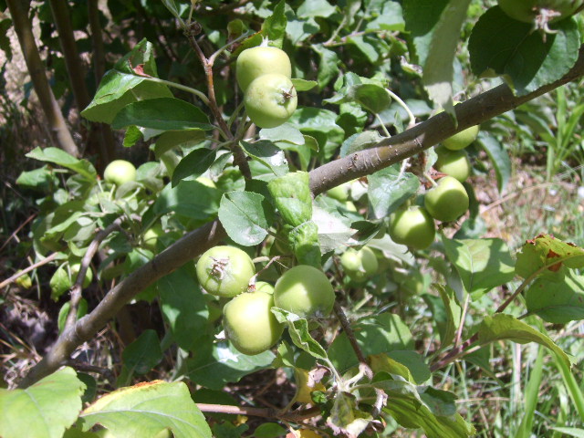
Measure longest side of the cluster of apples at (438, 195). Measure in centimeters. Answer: 10.4 cm
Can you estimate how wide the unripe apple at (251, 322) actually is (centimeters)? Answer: 3.8 cm
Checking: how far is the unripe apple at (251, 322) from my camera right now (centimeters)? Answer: 49.5 cm
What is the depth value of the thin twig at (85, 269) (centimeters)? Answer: 68.3 cm
